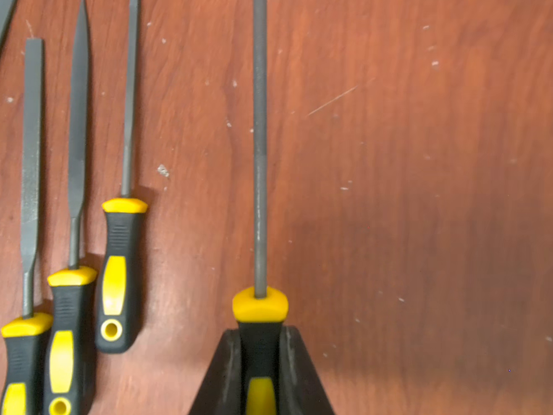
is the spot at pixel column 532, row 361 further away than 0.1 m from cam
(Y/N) Y
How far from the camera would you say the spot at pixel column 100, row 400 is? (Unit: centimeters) 13.2
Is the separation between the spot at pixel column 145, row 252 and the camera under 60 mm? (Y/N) N
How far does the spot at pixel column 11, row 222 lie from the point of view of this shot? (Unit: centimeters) 12.3
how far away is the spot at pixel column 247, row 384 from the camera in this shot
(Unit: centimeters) 8.1
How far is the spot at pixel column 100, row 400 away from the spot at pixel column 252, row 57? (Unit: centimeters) 16.5
